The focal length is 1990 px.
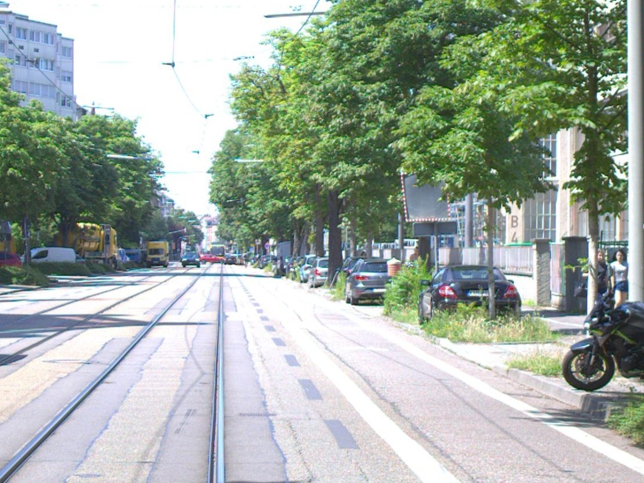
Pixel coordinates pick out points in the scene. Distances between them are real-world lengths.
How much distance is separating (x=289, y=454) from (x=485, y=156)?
71.7 ft

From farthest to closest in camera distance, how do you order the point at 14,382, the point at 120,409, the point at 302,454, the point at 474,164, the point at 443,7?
the point at 443,7, the point at 474,164, the point at 14,382, the point at 120,409, the point at 302,454

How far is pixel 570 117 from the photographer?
25.6 metres

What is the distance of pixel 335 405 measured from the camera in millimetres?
20834

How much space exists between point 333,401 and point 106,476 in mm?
7970

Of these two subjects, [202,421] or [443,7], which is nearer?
[202,421]

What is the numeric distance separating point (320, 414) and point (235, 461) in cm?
455

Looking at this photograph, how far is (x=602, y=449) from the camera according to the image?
55.8 feet

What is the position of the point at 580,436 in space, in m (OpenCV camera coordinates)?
(2.37, 1.78, 18.36)

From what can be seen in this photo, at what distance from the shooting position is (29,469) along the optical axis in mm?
14252

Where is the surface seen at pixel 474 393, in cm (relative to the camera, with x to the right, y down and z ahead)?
(180, 178, 2356)

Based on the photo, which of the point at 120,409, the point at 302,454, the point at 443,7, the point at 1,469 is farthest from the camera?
the point at 443,7

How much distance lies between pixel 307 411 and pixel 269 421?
4.17ft

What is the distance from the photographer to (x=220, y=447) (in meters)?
16.0

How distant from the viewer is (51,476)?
45.1 feet

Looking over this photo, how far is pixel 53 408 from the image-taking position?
19774 mm

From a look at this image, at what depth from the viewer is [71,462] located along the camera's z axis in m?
14.6

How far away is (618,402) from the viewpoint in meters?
21.3

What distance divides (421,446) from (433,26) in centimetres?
3147

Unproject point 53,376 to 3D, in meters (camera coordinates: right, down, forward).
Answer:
(-3.40, 1.69, 25.10)

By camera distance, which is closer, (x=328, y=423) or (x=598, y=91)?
(x=328, y=423)

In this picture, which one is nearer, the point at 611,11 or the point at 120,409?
the point at 120,409

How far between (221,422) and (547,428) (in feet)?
10.3
